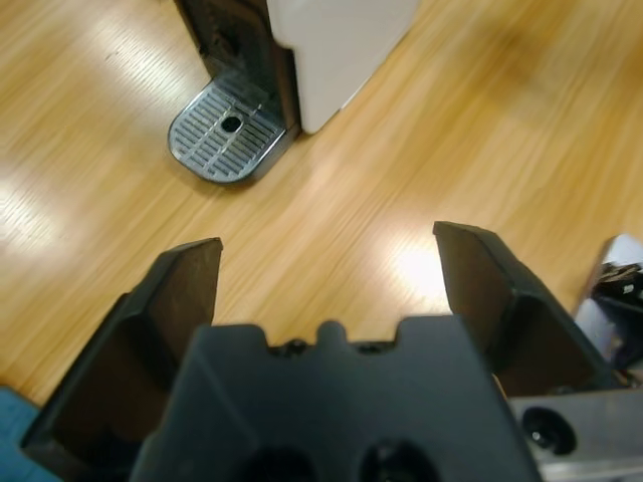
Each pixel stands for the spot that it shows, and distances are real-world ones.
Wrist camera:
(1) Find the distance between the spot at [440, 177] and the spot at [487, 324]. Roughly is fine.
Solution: About 21 cm.
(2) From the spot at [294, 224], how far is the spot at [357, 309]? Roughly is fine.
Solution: About 9 cm.
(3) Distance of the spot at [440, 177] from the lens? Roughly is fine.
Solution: About 27 cm.
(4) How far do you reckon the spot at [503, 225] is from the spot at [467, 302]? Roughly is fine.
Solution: About 20 cm.
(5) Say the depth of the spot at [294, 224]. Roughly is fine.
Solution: About 26 cm.
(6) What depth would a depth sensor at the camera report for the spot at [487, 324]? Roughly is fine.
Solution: About 9 cm.
